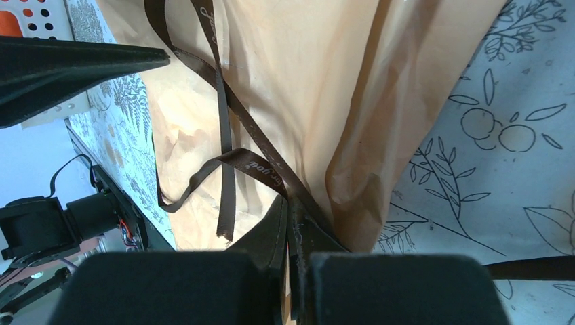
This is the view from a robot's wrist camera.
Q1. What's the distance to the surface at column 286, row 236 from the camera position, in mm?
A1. 93 millimetres, roughly.

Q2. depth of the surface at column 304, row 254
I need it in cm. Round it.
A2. 7 centimetres.

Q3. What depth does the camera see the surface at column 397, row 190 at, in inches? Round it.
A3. 4 inches or so.

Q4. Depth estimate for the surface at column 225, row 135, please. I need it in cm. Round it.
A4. Looks like 15 centimetres.

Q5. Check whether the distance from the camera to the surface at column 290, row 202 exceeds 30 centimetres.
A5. nope

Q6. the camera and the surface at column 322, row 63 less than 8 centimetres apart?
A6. nope

